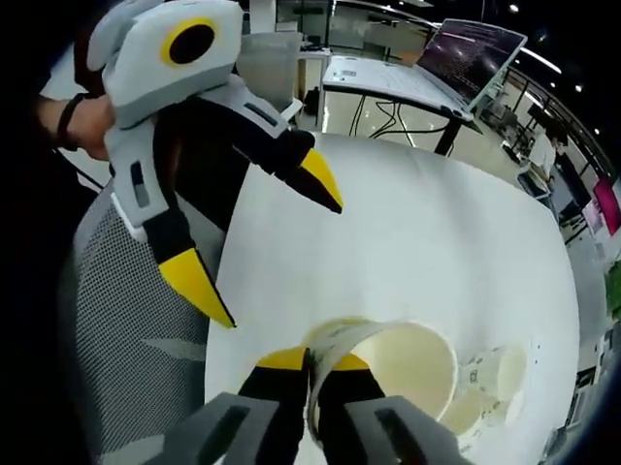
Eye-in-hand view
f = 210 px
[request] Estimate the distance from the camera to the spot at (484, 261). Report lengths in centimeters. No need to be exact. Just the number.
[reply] 27
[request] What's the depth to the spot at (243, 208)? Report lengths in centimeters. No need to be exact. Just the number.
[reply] 29
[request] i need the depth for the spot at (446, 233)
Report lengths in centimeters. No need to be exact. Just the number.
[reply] 28
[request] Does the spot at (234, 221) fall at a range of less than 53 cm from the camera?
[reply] Yep
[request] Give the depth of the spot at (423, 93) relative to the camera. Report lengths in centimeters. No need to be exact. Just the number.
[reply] 23
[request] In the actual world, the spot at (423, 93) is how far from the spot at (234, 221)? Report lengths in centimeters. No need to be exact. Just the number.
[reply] 38
